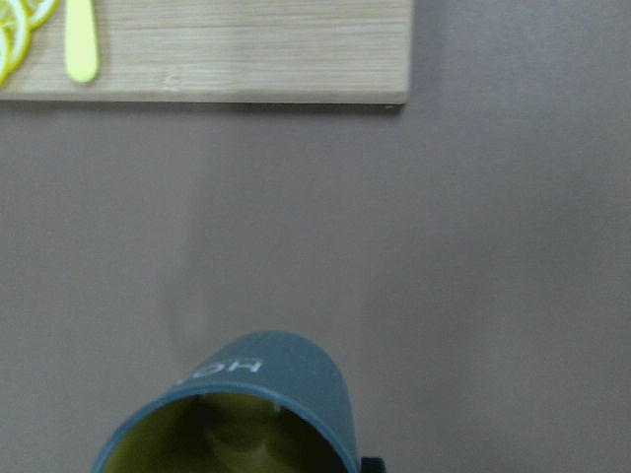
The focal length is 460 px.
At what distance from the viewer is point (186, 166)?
11.68 inches

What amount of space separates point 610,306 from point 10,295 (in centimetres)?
38.4

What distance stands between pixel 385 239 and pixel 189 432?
0.478ft

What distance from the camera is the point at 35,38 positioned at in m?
0.301

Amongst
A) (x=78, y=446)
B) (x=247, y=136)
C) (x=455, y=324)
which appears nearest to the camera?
(x=455, y=324)

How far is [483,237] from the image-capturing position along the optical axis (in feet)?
0.845

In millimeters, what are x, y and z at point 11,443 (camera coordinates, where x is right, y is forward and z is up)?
(-217, 322, -149)

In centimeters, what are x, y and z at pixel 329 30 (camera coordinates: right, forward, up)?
(0.7, 26.0, 11.7)

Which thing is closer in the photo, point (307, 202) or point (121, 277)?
point (307, 202)

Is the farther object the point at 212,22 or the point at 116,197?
the point at 116,197

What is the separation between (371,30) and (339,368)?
7.73 inches

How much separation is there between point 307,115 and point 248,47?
0.171 feet

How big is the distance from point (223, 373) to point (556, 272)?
19.1 cm

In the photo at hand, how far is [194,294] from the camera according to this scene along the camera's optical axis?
0.965 feet

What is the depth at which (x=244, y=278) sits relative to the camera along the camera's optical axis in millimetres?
287

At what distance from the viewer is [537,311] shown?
0.251 m

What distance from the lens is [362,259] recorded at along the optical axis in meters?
0.272

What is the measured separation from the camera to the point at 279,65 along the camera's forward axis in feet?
0.875

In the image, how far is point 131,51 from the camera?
0.287 metres

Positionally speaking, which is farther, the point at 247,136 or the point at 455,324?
the point at 247,136

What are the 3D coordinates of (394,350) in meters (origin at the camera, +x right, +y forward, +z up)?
(0.046, 0.267, -0.068)

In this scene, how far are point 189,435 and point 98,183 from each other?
0.192 meters

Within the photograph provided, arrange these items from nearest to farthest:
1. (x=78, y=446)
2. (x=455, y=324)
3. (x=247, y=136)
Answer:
(x=455, y=324) → (x=247, y=136) → (x=78, y=446)
